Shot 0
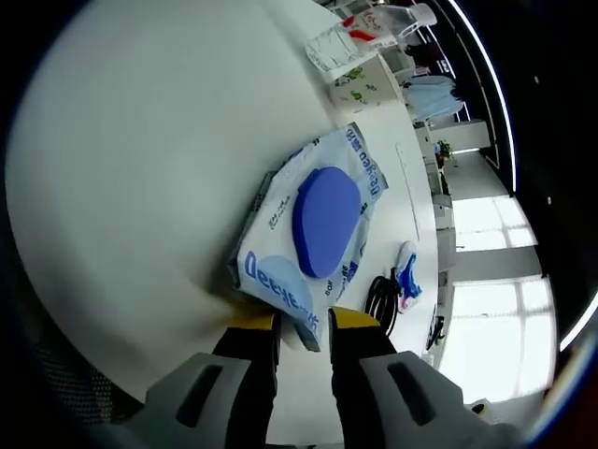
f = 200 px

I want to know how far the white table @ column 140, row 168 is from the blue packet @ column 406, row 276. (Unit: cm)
Measured point to point, the white table @ column 140, row 168 and the blue packet @ column 406, row 276 are 40.1 cm apart.
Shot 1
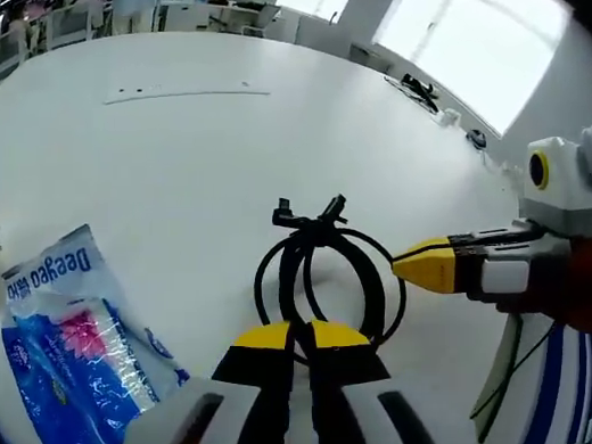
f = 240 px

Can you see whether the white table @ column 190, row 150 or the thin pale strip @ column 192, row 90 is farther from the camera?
Of the white table @ column 190, row 150 and the thin pale strip @ column 192, row 90, the more distant from the viewpoint is the thin pale strip.
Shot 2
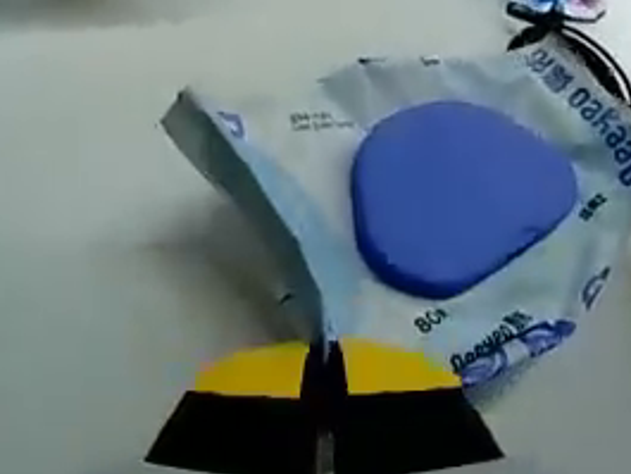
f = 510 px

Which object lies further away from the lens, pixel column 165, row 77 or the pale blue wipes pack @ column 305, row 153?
Of pixel column 165, row 77 and the pale blue wipes pack @ column 305, row 153, the more distant from the viewpoint is pixel column 165, row 77.
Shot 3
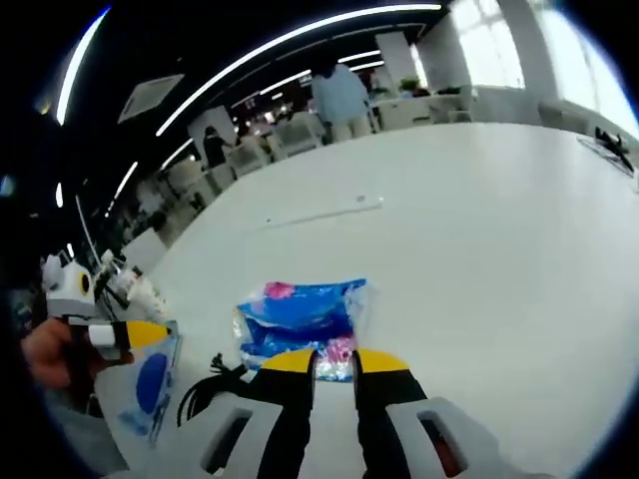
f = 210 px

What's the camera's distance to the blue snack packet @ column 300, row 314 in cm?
The blue snack packet @ column 300, row 314 sits 19.4 cm from the camera.
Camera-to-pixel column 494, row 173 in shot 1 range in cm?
The distance from the camera to pixel column 494, row 173 in shot 1 is 85.8 cm.
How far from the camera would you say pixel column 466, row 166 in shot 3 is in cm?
The distance between the camera and pixel column 466, row 166 in shot 3 comes out to 34.7 cm.
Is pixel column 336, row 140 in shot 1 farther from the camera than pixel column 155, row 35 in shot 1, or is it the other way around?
Comparing how far pixel column 336, row 140 in shot 1 and pixel column 155, row 35 in shot 1 are from the camera, the farther is pixel column 155, row 35 in shot 1.
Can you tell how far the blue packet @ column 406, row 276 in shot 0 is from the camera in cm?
In camera coordinates, the blue packet @ column 406, row 276 in shot 0 has a depth of 33.0 cm.
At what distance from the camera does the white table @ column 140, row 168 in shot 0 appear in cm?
The white table @ column 140, row 168 in shot 0 appears at a camera distance of 7.3 cm.
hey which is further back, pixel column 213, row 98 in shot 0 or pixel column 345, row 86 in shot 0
Given pixel column 213, row 98 in shot 0 and pixel column 345, row 86 in shot 0, the farther one from the lens is pixel column 345, row 86 in shot 0.
